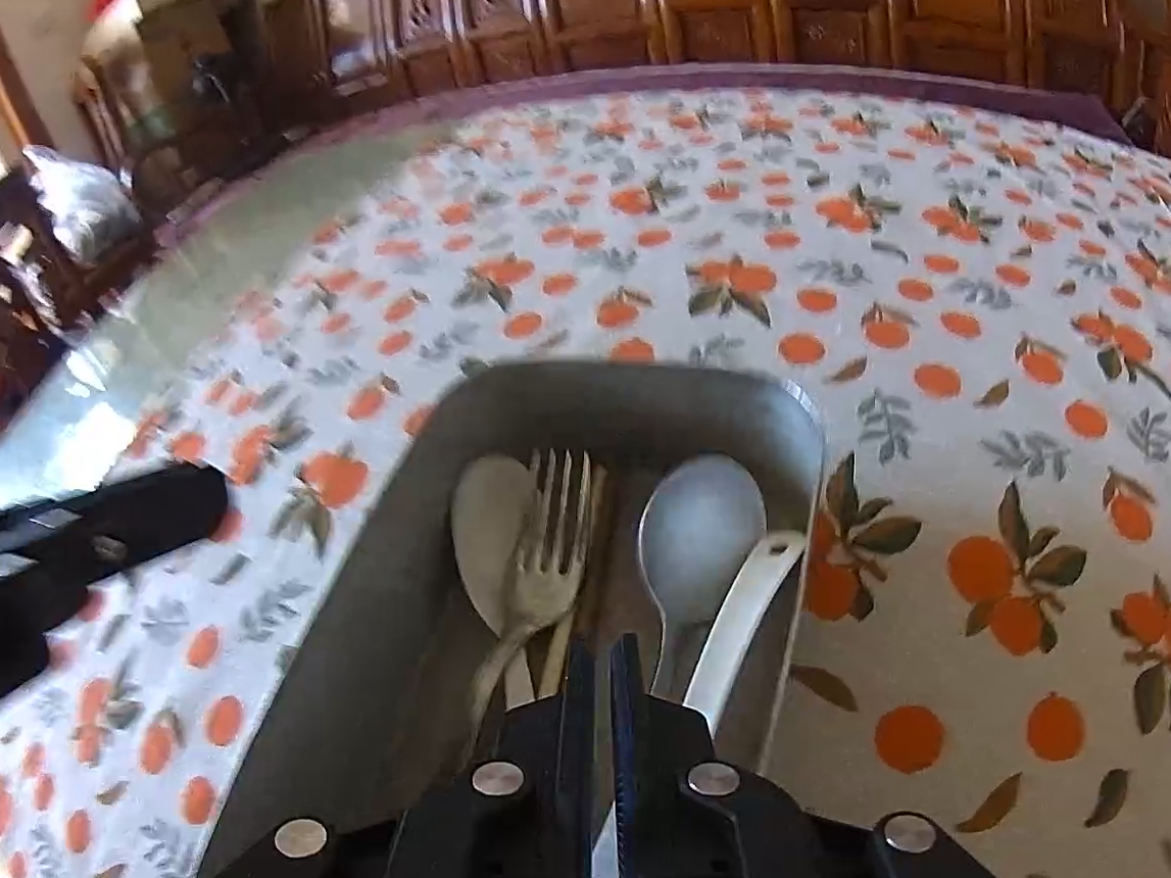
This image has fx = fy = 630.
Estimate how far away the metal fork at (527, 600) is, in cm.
21.3
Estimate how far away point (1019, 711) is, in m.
0.150
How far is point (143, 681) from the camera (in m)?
0.224
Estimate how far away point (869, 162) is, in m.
0.374
